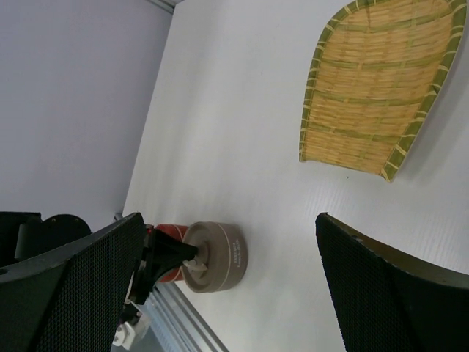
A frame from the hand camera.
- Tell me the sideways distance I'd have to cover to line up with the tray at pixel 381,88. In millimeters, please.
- To be in line with the tray at pixel 381,88, the fingertips should slide 177 mm right.
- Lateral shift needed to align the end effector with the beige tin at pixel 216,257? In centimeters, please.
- For the fingers to line up with the beige tin at pixel 216,257, the hand should shift 2.4 cm left.
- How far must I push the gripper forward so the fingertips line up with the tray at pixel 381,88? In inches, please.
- The axial distance from the jaws to the tray at pixel 381,88 is 8.5 in.
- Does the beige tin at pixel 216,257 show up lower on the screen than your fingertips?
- Yes.
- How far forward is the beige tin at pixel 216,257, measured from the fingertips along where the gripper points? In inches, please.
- Counting only the direction the gripper points, the beige tin at pixel 216,257 is ahead of the jaw tips by 4.5 in.
